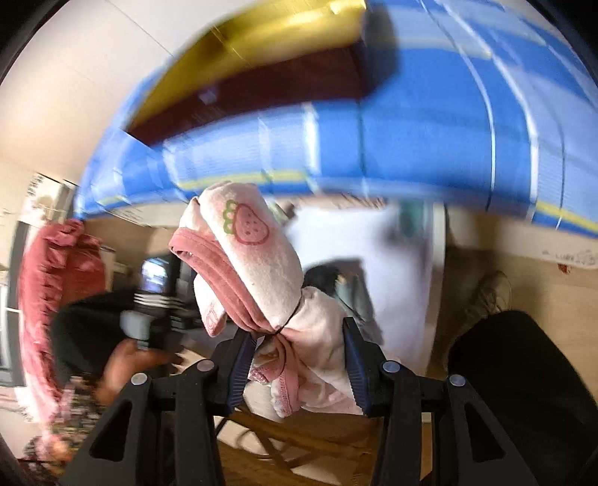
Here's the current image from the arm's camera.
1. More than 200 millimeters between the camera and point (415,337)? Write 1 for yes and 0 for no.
1
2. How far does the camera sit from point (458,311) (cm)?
37.3
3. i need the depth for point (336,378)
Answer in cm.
10.4
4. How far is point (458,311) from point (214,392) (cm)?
47.1
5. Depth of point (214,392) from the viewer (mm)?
64
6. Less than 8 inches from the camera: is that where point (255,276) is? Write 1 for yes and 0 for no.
1
